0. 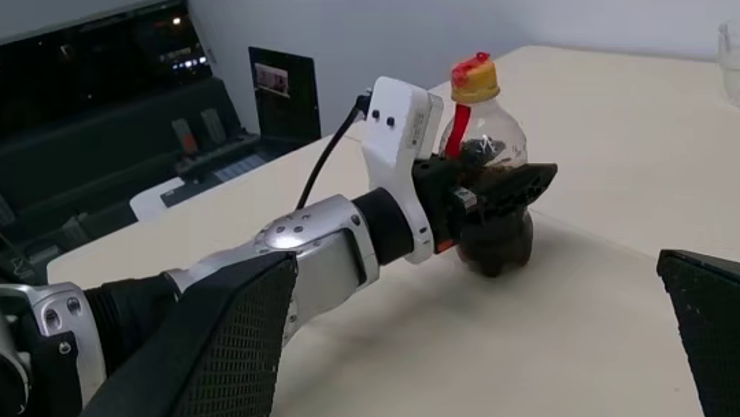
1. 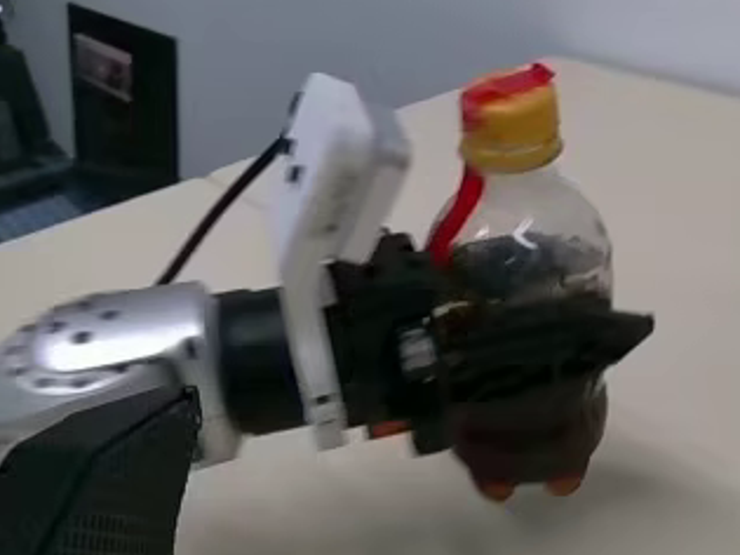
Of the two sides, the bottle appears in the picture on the right.
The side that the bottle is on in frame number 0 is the right.
